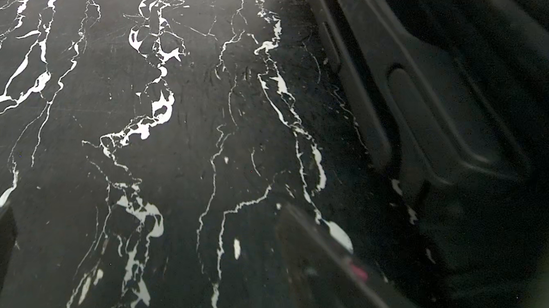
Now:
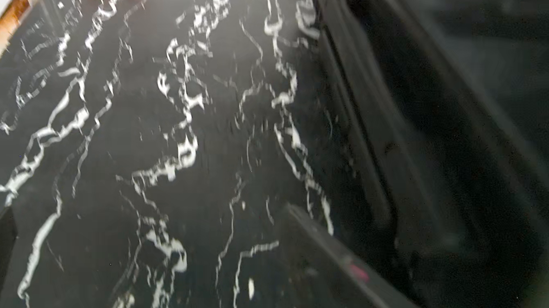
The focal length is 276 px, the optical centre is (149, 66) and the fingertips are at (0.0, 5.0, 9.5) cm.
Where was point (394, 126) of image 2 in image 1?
[399, 41]
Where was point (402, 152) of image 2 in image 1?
[411, 67]
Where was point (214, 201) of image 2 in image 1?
[194, 159]
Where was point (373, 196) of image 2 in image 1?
[370, 134]
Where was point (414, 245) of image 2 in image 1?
[423, 175]
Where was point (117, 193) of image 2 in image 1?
[84, 158]
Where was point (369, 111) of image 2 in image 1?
[366, 32]
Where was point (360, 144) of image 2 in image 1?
[354, 80]
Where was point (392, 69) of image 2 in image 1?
out of view
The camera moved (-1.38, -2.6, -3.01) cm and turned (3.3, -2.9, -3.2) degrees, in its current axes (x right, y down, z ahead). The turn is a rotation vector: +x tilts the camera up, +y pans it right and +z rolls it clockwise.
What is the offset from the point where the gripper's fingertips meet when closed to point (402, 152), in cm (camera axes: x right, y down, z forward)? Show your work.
In image 1: (411, 67)
Lens distortion: small, but non-square pixels can throw off triangulation
Estimated depth ~ 13.3 cm
Right of the camera ~ 12.2 cm
Down from the camera ~ 3.9 cm
From the fingertips = (right, down, depth) - fingertips = (12.2, 3.9, 13.3) - (0.0, 5.0, 9.5) = (12.2, -1.1, 3.8) cm
Is that point where the fingertips would close? no
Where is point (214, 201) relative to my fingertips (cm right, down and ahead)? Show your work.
In image 1: (194, 159)
Lens distortion: small, but non-square pixels can throw off triangulation
Estimated depth ~ 20.6 cm
Right of the camera ~ 4.9 cm
Down from the camera ~ 9.5 cm
From the fingertips = (right, down, depth) - fingertips = (4.9, 9.5, 20.6) - (0.0, 5.0, 9.5) = (4.9, 4.5, 11.1) cm
Is that point where the fingertips would close? no
